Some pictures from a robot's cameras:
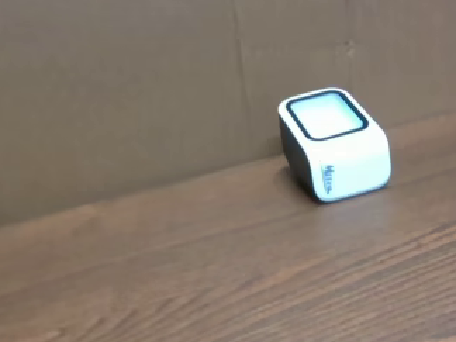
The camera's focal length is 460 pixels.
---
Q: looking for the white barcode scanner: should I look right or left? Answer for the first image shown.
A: right
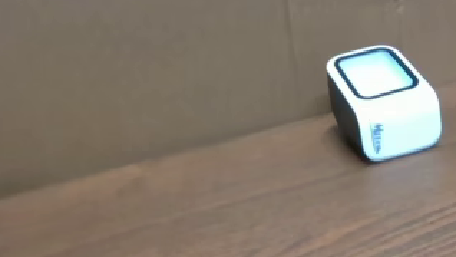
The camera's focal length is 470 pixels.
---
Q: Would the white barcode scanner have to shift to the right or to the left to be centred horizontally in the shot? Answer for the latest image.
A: left
